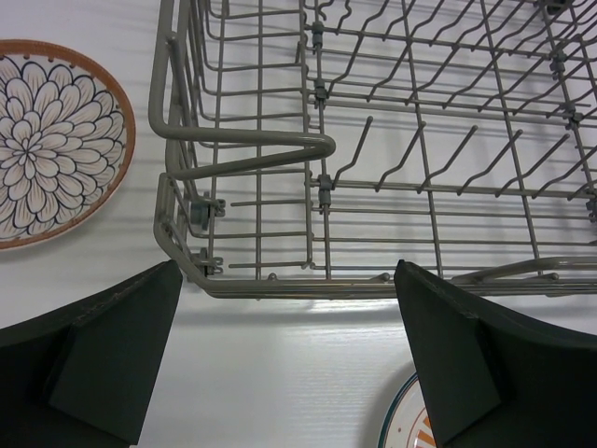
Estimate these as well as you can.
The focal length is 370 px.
(1) Estimate from the photo: is the dish rack at (347, 137) within 4.7 inches of the gripper's fingertips in a straight line?
Solution: no
(2) Is the flower-patterned plate at (67, 120) located at a straight-line distance greater than 30 inches from the gripper's fingertips?
Solution: no
